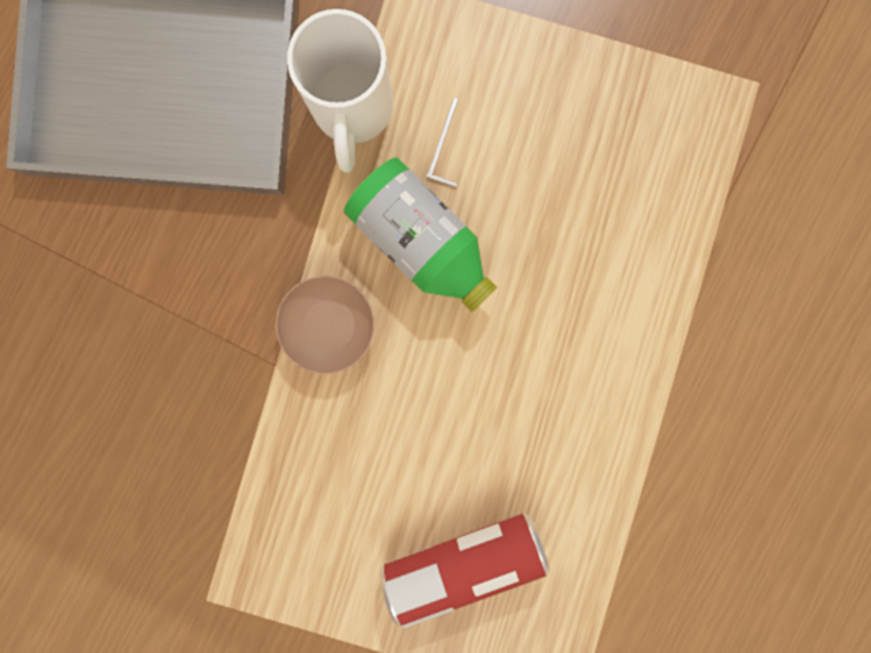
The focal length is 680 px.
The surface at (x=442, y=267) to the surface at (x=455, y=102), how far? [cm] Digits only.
16
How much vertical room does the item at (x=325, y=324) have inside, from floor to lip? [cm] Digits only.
2
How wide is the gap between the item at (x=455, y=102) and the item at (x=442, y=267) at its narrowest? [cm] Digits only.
2
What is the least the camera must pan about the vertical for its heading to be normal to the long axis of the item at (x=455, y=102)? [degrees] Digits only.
71
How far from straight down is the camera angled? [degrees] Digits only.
1
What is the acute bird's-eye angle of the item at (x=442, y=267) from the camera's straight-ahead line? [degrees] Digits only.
49
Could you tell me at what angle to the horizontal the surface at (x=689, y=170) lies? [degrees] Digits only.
0
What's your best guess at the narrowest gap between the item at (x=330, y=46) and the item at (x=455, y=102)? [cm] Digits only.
5
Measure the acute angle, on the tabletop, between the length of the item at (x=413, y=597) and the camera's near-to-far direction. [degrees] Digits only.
66
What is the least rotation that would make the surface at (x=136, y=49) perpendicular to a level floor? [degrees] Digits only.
90
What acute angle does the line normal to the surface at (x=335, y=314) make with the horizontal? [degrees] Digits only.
90
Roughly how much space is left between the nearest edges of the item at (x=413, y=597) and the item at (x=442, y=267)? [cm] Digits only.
17
